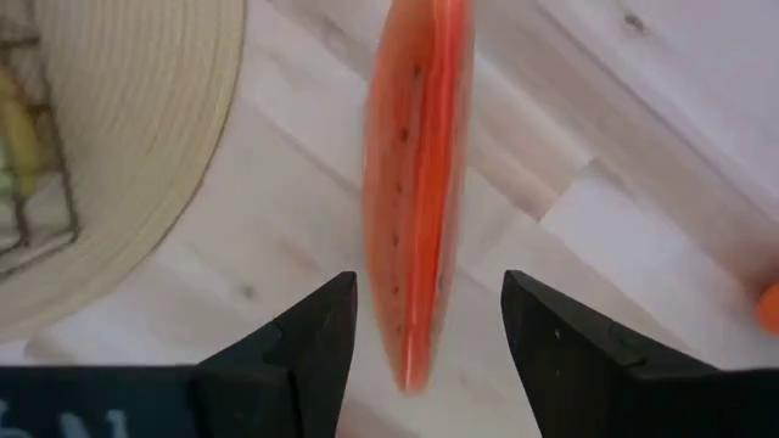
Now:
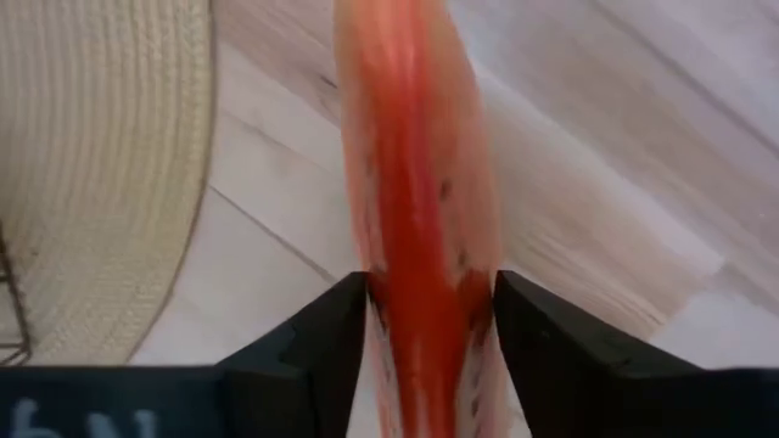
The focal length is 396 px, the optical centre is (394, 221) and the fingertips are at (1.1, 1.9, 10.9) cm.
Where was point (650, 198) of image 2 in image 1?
[544, 111]
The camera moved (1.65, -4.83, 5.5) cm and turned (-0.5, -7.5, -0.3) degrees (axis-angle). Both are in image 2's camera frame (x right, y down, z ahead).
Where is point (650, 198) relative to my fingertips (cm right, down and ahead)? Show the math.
Match in image 1: (544, 111)
Lens distortion: small
Without the rotation = (544, 111) rotated by (0.5, 7.5, 0.3) degrees = (608, 101)
Parallax in y = 101 - 198 = -97 px
Pixels from centre = 101 - 221 = -120 px
Depth = (focal length · move down - pixels from centre · move ahead) / parallax = (396 · (-4.83) - (-120) · 5.5) / (-97) = (-1912.68 - (-660)) / (-97) = -1252.68 / (-97) = 12.9 cm
Right of the camera ≈ 8.5 cm
Down from the camera ≈ -0.7 cm
Offset = (right, down, depth) - fingertips = (8.5, -0.7, 12.9) - (1.1, 1.9, 10.9) = (7.4, -2.6, 2.0) cm
If I closed now, would that point be between the fingertips? no
